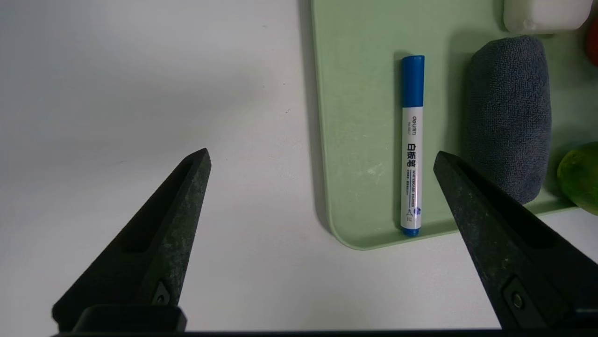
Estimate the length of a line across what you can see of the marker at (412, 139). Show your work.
Actual size ≈ 14.3 cm
Edge pixels: (411, 236), (413, 55)
Size in the image = sqrt((413 - 411)^2 + (236 - 55)^2) = 181 px
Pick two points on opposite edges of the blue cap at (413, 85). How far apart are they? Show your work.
Actual size ≈ 3.7 cm
Edge pixels: (413, 55), (413, 106)
Size in the image = 106 - 55 = 51 px
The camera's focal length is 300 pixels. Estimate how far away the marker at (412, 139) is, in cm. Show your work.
Depth = focal length * actual size / size in the image = 300 * 14.3 / 181 = 23.7 cm
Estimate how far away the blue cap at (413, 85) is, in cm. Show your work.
Depth = focal length * actual size / size in the image = 300 * 3.7 / 51 = 21.8 cm
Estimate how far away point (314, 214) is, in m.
0.246
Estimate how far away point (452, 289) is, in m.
0.291
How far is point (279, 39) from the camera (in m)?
0.216
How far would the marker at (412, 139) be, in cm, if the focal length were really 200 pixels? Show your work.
Depth = focal length * actual size / size in the image = 200 * 14.3 / 181 = 15.8 cm
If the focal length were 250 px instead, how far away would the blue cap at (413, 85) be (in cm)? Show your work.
Depth = focal length * actual size / size in the image = 250 * 3.7 / 51 = 18.1 cm
